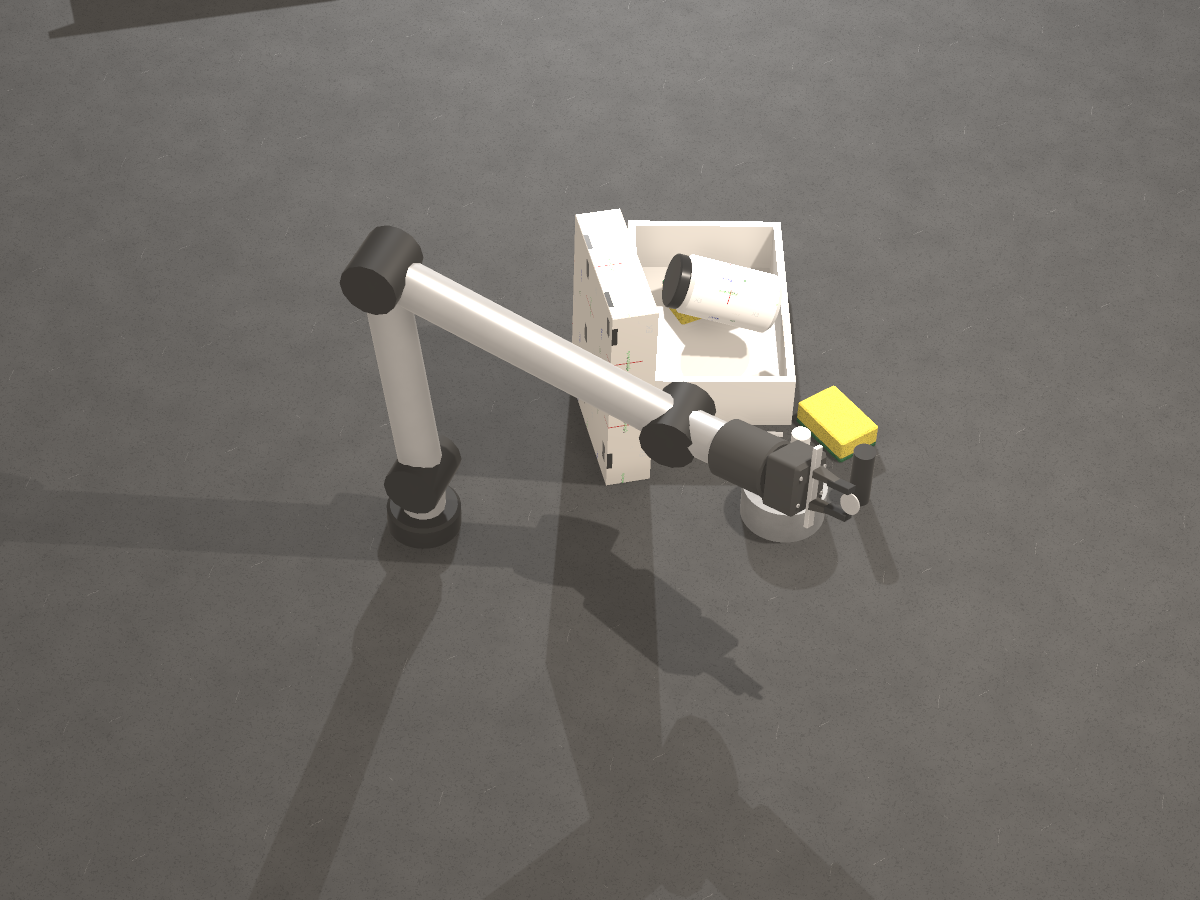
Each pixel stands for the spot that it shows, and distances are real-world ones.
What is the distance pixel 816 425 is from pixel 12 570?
0.988 meters

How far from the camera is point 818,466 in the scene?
9.530 ft

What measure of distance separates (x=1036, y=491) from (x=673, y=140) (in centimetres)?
79.1

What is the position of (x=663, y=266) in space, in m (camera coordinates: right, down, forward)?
(0.084, -0.243, 3.510)

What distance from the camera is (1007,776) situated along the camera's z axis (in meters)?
2.941

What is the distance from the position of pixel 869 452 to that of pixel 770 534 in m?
0.154

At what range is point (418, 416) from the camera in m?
3.028

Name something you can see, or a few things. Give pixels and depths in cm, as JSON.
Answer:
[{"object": "box", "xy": [613, 331], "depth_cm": 304.9}, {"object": "jar", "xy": [722, 292], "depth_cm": 329.2}]

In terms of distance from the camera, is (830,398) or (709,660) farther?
(830,398)

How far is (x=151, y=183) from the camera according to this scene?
3.607m

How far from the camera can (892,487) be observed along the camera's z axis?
3.245 metres

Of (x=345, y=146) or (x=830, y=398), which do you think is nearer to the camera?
(x=830, y=398)

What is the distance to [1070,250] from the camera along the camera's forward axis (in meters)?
3.559

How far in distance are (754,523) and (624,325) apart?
307mm

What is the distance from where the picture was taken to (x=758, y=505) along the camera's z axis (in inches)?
124.10

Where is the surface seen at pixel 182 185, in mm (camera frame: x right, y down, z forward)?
(-568, -360, 3606)

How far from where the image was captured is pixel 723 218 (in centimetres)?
358.7

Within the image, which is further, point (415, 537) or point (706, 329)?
point (706, 329)
